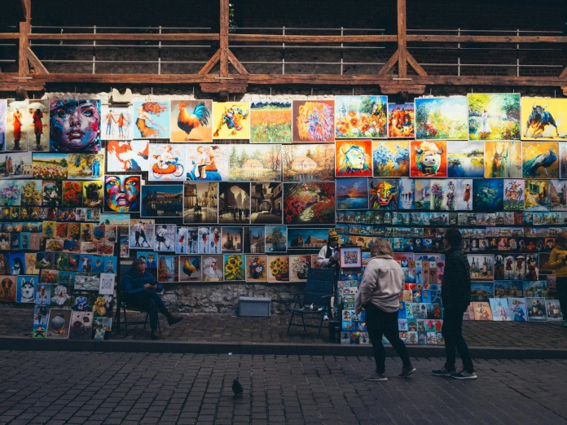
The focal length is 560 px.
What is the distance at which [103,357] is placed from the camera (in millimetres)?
8225

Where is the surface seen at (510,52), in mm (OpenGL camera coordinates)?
(5068, 3575, -12373)

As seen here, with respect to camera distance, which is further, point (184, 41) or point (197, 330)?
point (184, 41)

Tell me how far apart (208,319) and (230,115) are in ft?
13.6

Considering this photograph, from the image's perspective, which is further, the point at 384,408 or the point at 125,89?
the point at 125,89

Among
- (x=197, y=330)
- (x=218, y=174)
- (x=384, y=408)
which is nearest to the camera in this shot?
(x=384, y=408)

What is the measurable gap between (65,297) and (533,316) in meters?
8.76

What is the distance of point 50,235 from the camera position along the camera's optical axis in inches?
452

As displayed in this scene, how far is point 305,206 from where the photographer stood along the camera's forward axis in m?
11.4

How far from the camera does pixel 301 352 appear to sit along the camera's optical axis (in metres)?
8.64

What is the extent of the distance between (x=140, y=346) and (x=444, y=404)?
187 inches

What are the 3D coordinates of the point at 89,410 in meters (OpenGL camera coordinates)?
(-1.98, -2.03, -5.69)

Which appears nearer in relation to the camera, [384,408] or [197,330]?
[384,408]

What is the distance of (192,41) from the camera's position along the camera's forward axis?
12.1 m

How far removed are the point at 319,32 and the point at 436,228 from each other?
5.03 metres

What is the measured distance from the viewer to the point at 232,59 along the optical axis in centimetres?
1138

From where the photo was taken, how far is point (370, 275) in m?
6.95

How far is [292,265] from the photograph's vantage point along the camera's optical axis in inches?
446

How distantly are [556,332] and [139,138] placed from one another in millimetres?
8758

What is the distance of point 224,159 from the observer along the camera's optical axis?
449 inches

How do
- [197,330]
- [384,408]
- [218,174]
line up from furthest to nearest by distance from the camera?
[218,174], [197,330], [384,408]

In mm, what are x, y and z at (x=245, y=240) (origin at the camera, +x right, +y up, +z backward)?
(-774, -575, -11374)

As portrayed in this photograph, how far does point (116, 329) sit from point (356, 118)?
6190mm
